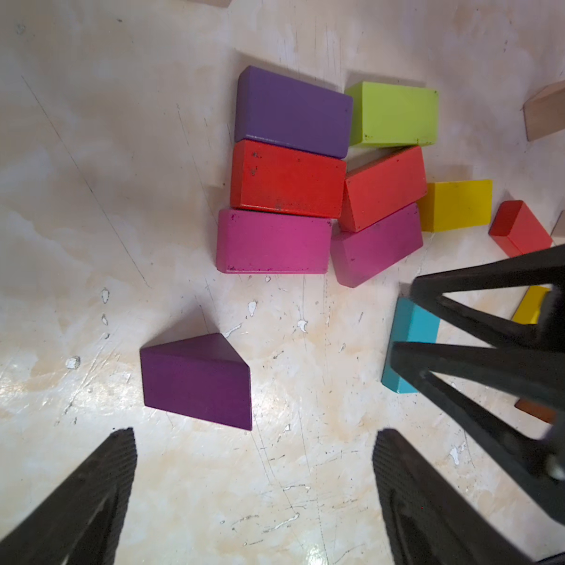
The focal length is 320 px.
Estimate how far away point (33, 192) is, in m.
0.127
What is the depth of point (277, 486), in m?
0.202
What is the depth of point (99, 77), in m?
0.131
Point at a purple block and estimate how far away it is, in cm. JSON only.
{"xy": [292, 114], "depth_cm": 15.5}
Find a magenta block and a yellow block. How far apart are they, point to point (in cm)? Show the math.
Magenta block: pixel (371, 250), depth ~ 18.7 cm
Yellow block: pixel (456, 205), depth ~ 21.2 cm
Offset in the image plane ~ 7.3 cm
Depth offset = 21.2 - 18.7 = 2.5 cm
Total distance = sqrt(offset in the image plane**2 + depth offset**2) = sqrt(7.3**2 + 2.5**2) = 7.7 cm
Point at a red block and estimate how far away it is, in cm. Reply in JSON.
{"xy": [286, 181], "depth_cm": 15.9}
